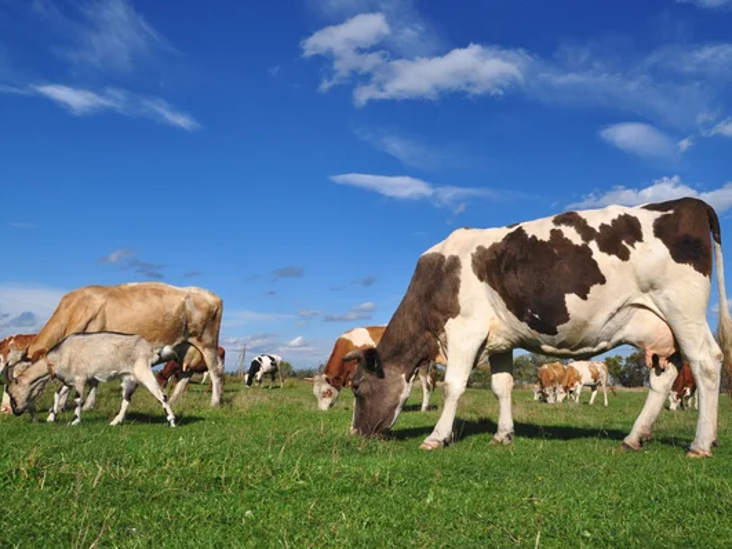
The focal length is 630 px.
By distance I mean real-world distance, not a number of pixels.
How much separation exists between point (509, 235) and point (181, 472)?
603 cm

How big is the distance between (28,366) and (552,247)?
37.9ft

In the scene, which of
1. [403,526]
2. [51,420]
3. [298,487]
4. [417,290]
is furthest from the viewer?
[51,420]

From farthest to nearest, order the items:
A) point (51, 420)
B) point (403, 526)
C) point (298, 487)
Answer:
point (51, 420) > point (298, 487) > point (403, 526)

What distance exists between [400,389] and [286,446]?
2.49m

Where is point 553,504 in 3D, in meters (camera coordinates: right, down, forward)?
(1.70, 2.08, 5.68)

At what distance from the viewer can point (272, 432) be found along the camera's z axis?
10515 mm

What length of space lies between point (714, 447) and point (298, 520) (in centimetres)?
725

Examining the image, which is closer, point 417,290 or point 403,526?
point 403,526

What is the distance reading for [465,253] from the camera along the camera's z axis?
33.3 feet

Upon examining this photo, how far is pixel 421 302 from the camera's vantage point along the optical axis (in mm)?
10466

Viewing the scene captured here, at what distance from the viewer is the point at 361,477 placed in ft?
21.3

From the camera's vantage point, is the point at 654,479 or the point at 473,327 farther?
the point at 473,327

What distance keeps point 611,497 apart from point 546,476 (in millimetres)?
1052

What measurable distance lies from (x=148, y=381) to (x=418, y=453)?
6345 mm

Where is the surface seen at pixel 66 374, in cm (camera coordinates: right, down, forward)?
(-618, 207, 1290)

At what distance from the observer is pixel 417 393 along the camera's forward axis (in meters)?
28.0

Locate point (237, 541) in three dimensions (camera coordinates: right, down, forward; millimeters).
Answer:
(-951, 1979, 4639)

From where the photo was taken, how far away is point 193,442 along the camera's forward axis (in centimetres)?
833

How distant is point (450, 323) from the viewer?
32.6 feet

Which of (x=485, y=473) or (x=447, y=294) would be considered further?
(x=447, y=294)

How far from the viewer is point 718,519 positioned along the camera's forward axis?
527 cm

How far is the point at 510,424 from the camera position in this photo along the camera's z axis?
33.4ft
